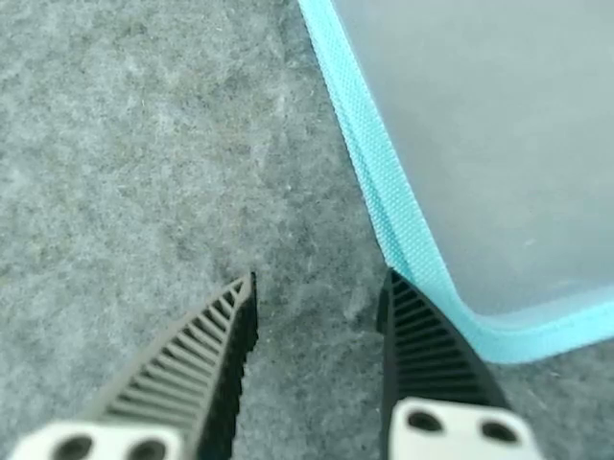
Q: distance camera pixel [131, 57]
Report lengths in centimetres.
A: 16.3
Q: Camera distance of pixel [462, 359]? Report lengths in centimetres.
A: 9.5
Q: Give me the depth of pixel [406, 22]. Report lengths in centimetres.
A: 15.5
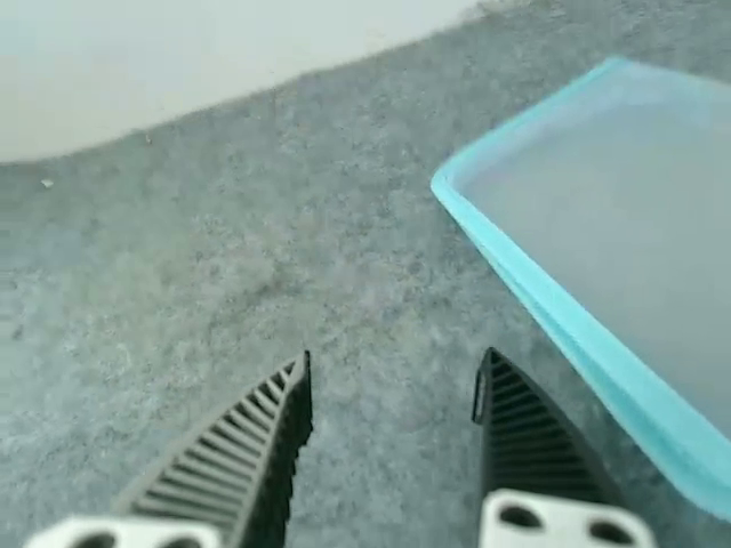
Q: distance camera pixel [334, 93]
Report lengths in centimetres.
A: 31.3
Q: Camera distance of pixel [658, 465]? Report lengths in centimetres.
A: 15.2
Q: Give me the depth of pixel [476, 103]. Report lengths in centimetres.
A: 26.5
